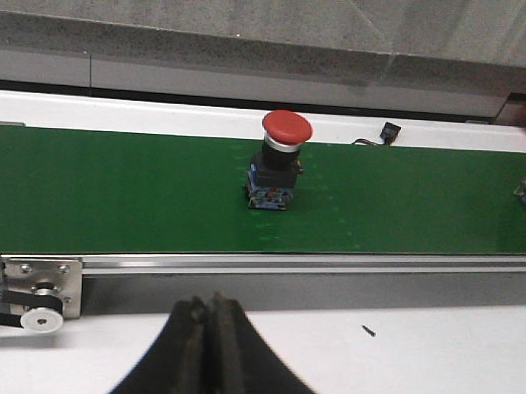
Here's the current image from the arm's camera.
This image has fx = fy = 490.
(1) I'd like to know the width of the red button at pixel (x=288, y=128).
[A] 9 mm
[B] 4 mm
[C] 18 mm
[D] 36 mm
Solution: D
